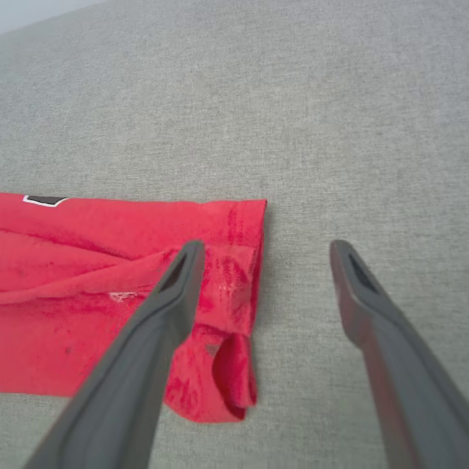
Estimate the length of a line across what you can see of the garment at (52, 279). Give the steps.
Physical size ≈ 12.9 cm
Edge pixels: (48, 394), (56, 197)
Apparent size = √((56 - 48)² + (394 - 197)²) = 197 px
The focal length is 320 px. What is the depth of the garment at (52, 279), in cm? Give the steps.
Distance = focal length × physical size / apparent size = 320 × 12.9 / 197 = 21.0 cm
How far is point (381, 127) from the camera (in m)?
0.207
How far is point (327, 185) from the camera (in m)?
0.199
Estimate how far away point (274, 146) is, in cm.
21.8
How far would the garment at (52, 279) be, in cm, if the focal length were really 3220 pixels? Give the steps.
Distance = focal length × physical size / apparent size = 3220 × 12.9 / 197 = 210.9 cm
